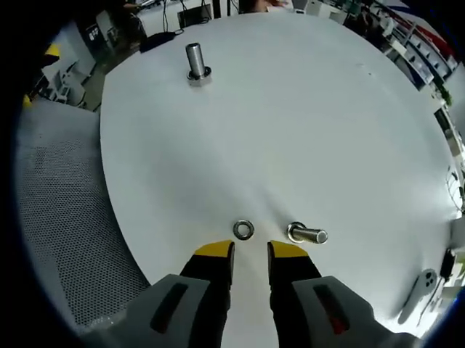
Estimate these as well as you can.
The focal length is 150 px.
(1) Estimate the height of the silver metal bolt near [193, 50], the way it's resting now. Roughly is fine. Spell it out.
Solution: Seven centimetres.
